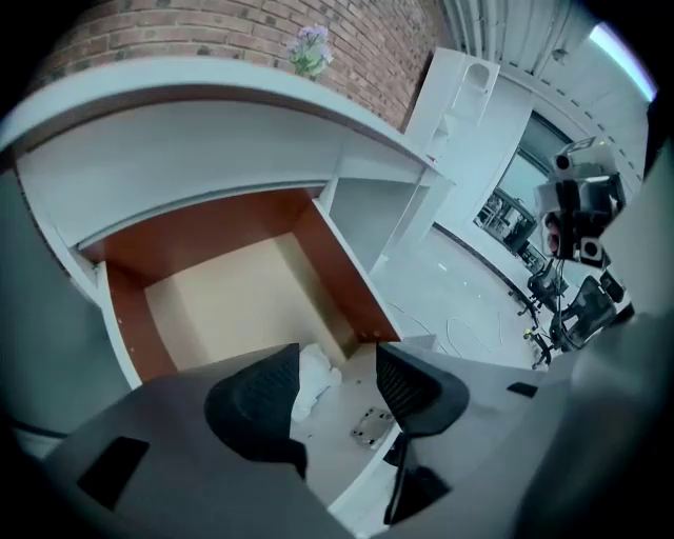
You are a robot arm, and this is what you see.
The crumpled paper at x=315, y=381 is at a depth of 21.0 cm.
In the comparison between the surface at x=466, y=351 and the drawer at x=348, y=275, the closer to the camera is the drawer at x=348, y=275.
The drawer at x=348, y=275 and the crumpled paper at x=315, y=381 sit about 17.6 cm from each other.
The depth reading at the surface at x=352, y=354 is 29.1 cm.
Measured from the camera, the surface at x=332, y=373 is 22.9 cm away.
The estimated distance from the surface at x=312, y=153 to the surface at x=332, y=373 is 31.8 cm.
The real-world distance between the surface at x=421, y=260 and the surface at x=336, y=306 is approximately 146.8 cm.
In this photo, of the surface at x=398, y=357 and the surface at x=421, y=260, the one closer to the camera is the surface at x=398, y=357.
